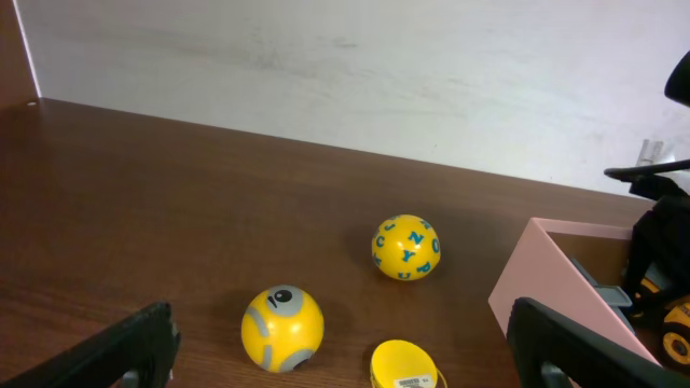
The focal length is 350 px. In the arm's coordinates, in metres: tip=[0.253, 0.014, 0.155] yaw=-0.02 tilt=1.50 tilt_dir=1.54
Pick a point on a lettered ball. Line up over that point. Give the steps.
Lettered ball: pixel (405, 246)
Going straight down, the gripper lands: below the image
Error right in the image ≈ 0.073 m
Error up in the image ≈ 0.187 m
Image right, in the arm's axes = (cos(yaw), sin(yaw)) = (cos(-0.02), sin(-0.02)) = (1.000, -0.020)
Image up, in the arm's axes = (-sin(yaw), cos(yaw)) = (0.020, 1.000)
Move = error right * image right + error up * image up = 0.073 * (1.000, -0.020) + 0.187 * (0.020, 1.000) = (0.077, 0.186) m
Target = tip + move = (0.253, 0.014) + (0.077, 0.186) = (0.330, 0.200) m
Distance to move = sqrt(0.077^2 + 0.186^2) = 0.201 m
Lined up already (within 0.02 m)? 0.201 >= 0.02, so no
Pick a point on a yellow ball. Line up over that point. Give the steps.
Yellow ball: pixel (284, 317)
Going straight down, the gripper lands: below the image
Error right in the image ≈ -0.022 m
Error up in the image ≈ 0.091 m
Image right, in the arm's axes = (cos(yaw), sin(yaw)) = (cos(-0.02), sin(-0.02)) = (1.000, -0.020)
Image up, in the arm's axes = (-sin(yaw), cos(yaw)) = (0.020, 1.000)
Move = error right * image right + error up * image up = -0.022 * (1.000, -0.020) + 0.091 * (0.020, 1.000) = (-0.020, 0.091) m
Target = tip + move = (0.253, 0.014) + (-0.020, 0.091) = (0.233, 0.105) m
Distance to move = sqrt((-0.020)^2 + 0.091^2) = 0.093 m
Lined up already (within 0.02 m)? 0.093 >= 0.02, so no
